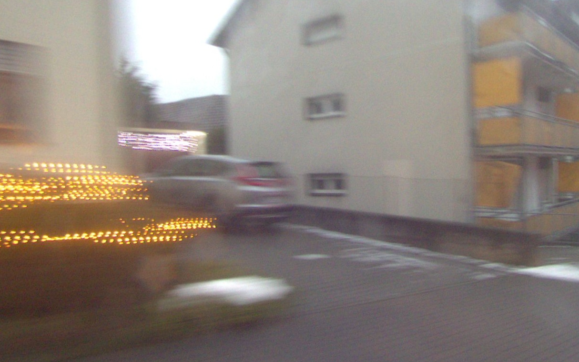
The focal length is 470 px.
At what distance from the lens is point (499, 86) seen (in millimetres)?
13436

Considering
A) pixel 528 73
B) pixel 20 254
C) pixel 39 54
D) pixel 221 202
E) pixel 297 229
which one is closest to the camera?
pixel 20 254

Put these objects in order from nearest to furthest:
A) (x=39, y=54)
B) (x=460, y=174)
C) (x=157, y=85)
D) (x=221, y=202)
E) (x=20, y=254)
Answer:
(x=20, y=254)
(x=39, y=54)
(x=221, y=202)
(x=460, y=174)
(x=157, y=85)

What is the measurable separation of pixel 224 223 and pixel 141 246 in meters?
6.13

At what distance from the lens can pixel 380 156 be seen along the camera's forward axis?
16030mm

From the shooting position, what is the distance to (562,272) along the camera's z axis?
7.49m

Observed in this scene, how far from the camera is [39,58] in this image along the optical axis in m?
6.43

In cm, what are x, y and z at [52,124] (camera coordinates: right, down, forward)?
(-318, -74, 655)

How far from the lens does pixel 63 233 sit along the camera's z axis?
3.95 meters

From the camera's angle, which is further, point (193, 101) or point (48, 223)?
point (193, 101)

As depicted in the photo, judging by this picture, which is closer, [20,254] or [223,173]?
[20,254]

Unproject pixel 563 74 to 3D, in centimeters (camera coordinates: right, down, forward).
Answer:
(1009, -380, 1702)

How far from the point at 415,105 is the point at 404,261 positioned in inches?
332

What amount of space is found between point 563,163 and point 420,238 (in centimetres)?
1434

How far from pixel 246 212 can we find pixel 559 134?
11.5 meters

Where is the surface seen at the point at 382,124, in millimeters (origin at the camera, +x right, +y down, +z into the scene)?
(3192, -1840, 15897)

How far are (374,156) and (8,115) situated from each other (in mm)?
11841

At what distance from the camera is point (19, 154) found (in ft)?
20.6

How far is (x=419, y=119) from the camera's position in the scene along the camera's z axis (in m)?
14.9

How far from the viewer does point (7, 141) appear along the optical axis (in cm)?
619

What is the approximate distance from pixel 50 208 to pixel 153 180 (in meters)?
8.21

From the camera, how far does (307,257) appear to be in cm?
786

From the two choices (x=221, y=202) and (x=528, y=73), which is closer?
(x=221, y=202)
